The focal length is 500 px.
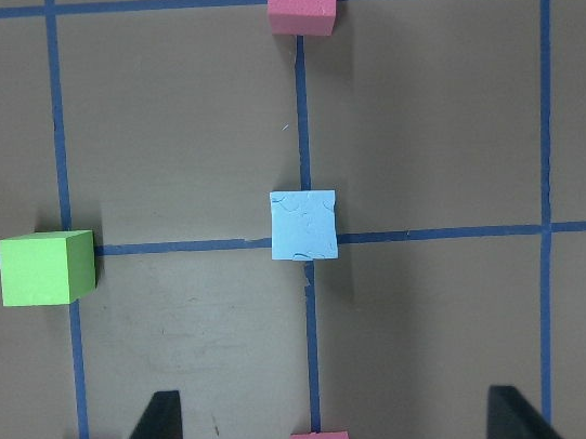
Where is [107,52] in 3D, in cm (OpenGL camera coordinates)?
(-17.9, 16.2, -48.6)

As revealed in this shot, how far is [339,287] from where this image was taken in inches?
19.87

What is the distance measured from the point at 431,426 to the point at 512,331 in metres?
0.128

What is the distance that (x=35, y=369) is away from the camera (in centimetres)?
50.9

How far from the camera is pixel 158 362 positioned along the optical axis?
509 millimetres

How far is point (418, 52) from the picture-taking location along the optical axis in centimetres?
48.7

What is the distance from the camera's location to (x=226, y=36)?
19.11 inches

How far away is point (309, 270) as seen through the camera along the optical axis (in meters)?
0.503

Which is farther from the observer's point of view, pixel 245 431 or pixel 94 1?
pixel 245 431

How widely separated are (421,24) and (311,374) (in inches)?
14.32

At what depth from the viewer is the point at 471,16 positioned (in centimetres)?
48.5

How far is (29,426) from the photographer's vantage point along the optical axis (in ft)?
1.685

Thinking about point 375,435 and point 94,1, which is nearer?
point 94,1

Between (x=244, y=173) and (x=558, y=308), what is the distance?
1.129ft

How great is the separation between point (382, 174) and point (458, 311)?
0.521 ft

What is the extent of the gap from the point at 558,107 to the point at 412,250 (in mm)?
200

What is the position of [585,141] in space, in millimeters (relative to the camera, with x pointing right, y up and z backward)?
(288, 78, -495)

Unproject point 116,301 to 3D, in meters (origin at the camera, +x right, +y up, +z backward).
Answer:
(-0.177, -0.082, -0.504)

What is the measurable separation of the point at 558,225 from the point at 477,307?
0.377 feet

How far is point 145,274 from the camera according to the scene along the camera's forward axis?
50.2cm
